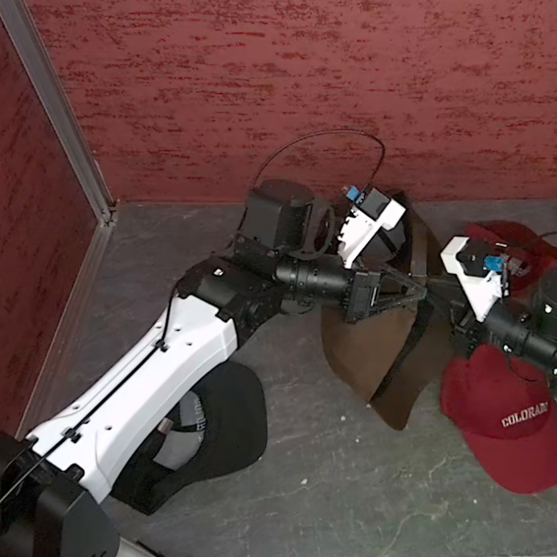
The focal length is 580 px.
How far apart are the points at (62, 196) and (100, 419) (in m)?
0.797
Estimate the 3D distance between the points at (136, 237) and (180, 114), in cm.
27.3
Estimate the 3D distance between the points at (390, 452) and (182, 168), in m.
0.696
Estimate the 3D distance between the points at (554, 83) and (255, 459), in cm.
81.3
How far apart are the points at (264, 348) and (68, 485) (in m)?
0.612
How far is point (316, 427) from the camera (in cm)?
92.5
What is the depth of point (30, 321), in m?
1.019
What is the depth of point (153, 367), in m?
0.486
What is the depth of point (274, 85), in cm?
103.9
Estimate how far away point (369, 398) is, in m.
0.728
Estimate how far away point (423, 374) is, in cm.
87.0
